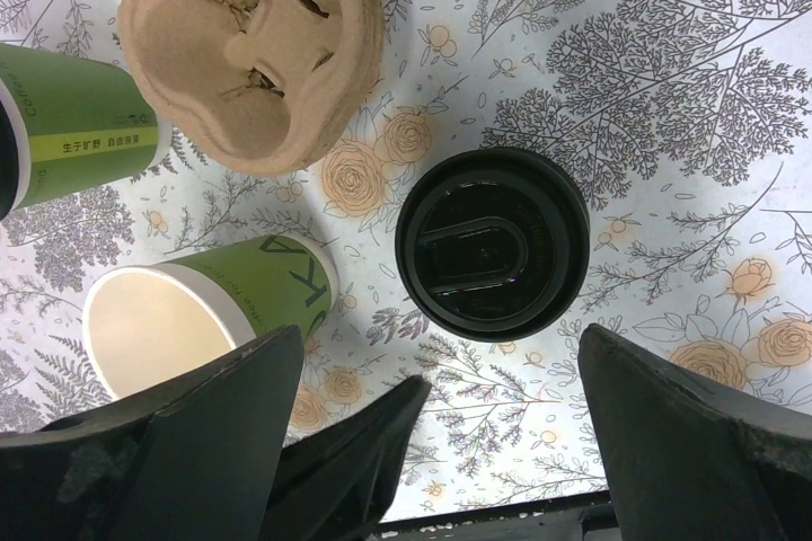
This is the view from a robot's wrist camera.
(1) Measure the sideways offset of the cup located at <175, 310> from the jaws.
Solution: left 11.1cm
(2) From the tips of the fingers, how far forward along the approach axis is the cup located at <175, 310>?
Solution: 3.8cm
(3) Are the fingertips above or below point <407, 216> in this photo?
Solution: below
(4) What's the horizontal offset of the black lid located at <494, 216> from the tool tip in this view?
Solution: right 2.3cm
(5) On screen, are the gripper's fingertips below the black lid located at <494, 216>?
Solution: yes
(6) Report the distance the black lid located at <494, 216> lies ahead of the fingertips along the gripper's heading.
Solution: 7.0cm
